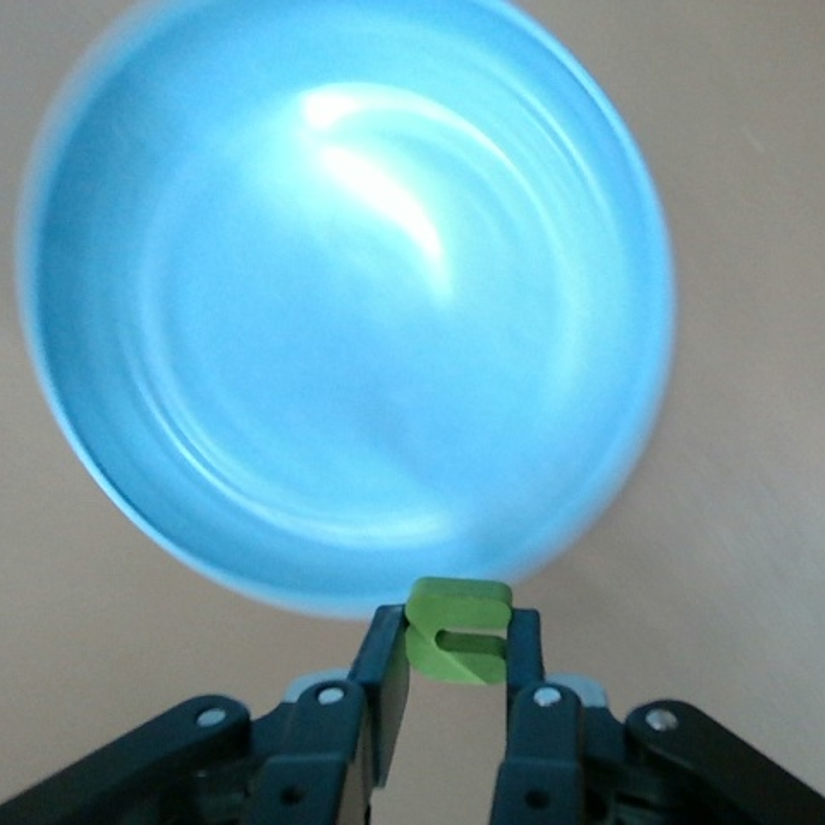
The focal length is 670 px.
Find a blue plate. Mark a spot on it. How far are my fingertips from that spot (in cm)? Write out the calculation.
Where the fingertips would meet: at (455, 671), depth ~ 16.4 cm
Blue plate: at (344, 258), depth ~ 22.1 cm
Ahead = object depth - fingertip depth = 22.1 - 16.4 = 5.7 cm
Right of the fingertips ~ -4.0 cm
Down from the fingertips ~ -11.6 cm
Total distance = sqrt(ahead**2 + right**2 + down**2) = sqrt(5.7**2 + (-4.0)**2 + (-11.6)**2) = 13.5 cm
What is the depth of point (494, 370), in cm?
22.6
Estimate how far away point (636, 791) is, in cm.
10.6
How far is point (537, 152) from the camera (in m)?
0.206
